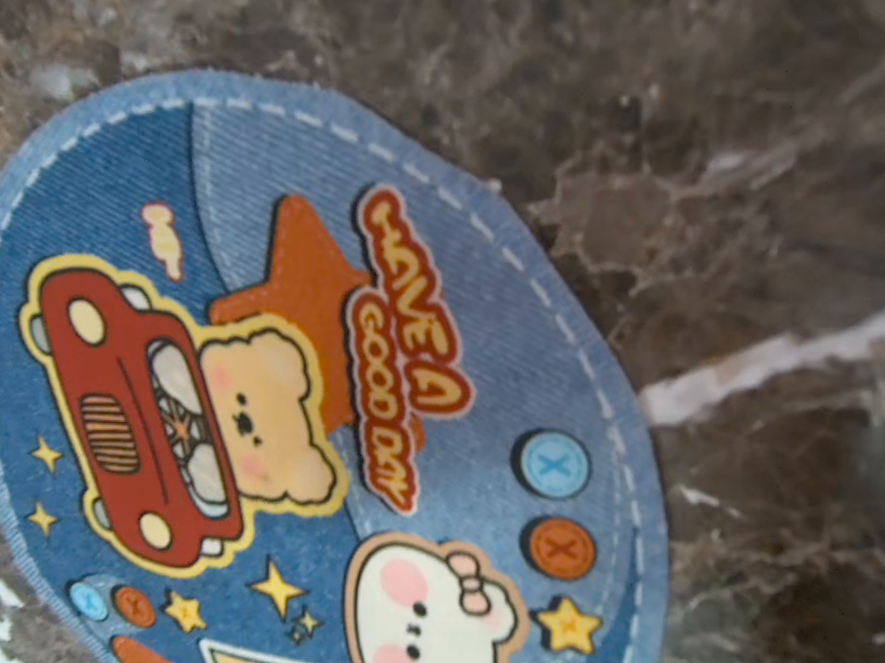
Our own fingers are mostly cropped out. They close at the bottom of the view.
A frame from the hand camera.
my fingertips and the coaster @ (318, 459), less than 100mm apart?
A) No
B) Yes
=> B) Yes
